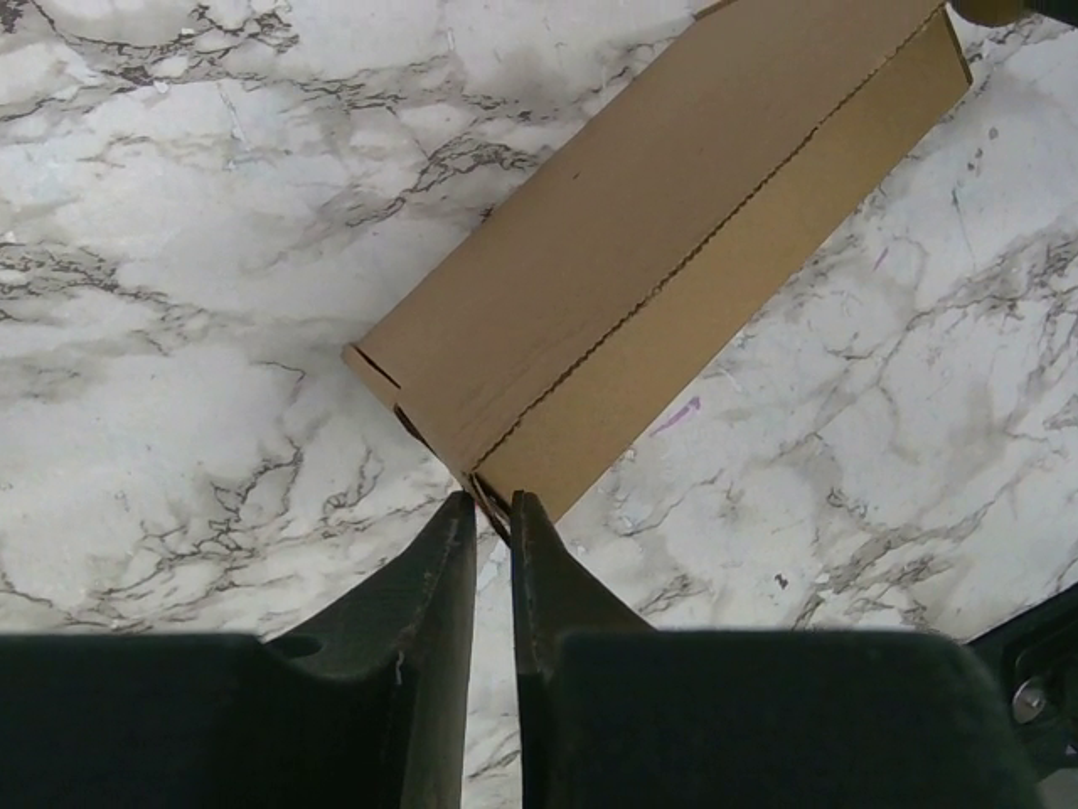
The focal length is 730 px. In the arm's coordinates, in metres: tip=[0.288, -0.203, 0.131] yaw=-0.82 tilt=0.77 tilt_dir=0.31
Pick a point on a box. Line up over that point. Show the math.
Box: at (728, 135)
Where the gripper would land: (376, 408)
Error right in the picture ~ 0.069 m
Error up in the picture ~ 0.079 m
Picture right, in the arm's axes = (cos(yaw), sin(yaw)) = (cos(-0.82), sin(-0.82)) = (0.682, -0.731)
Picture up, in the arm's axes = (-sin(yaw), cos(yaw)) = (0.731, 0.682)
Move = error right * picture right + error up * picture up = 0.069 * (0.682, -0.731) + 0.079 * (0.731, 0.682) = (0.105, 0.003) m
Goal = tip + move = (0.288, -0.203) + (0.105, 0.003) = (0.393, -0.200) m
Length of the move = sqrt(0.105**2 + 0.003**2) = 0.105 m
Already lined up (within 0.02 m)? 0.105 >= 0.02, so no
